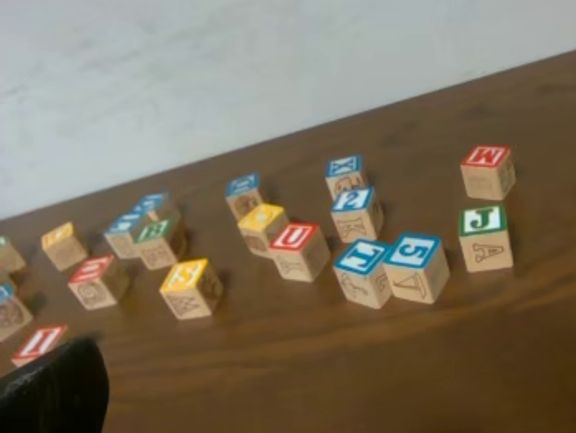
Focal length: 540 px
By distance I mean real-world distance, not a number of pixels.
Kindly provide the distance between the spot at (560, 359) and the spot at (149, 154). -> around 0.525 m
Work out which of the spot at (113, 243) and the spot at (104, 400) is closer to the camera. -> the spot at (104, 400)
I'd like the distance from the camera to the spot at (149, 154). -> around 0.667 m
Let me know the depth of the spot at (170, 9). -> around 0.571 m
